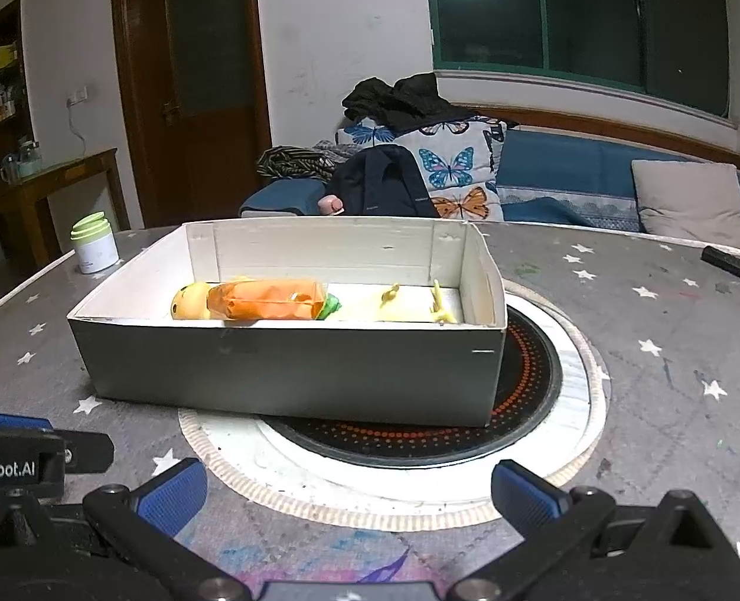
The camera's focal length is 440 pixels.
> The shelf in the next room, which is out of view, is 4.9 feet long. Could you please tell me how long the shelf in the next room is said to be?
The shelf in the next room is said to be 4.9 feet long.
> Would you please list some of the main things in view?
Box, orange packet, lidded container, sofa, cushions, door, window
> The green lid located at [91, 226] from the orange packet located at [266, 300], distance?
446 mm
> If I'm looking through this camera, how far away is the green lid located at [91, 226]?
517 mm
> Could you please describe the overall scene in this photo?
An open cardboard box holding a few colourful items sits on a grey, star-patterned table, partly over a round black panel. Robot gripper jaws are visible along the bottom edge. Behind the table are a blue sofa with cushions and a dark bag, a wooden door and a window.
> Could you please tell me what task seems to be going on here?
Possibly picking or placing items in a box
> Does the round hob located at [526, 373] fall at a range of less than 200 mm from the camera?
no
